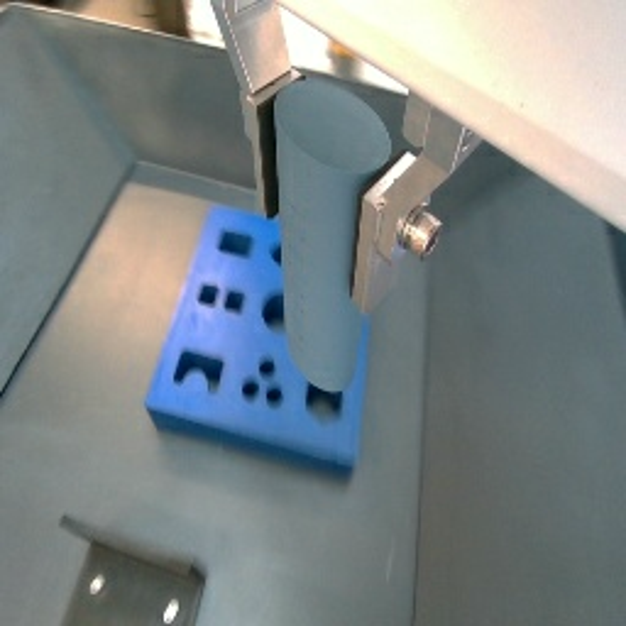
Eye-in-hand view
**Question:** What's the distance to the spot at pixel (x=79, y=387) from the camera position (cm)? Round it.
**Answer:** 45 cm

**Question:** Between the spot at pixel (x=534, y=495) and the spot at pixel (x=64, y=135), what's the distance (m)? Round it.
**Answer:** 0.67 m

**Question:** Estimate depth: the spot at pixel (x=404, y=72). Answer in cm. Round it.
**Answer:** 8 cm

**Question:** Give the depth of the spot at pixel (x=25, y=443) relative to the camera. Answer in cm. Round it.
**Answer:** 42 cm

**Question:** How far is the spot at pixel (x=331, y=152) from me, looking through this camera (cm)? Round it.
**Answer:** 11 cm

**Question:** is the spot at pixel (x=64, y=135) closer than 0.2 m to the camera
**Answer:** no

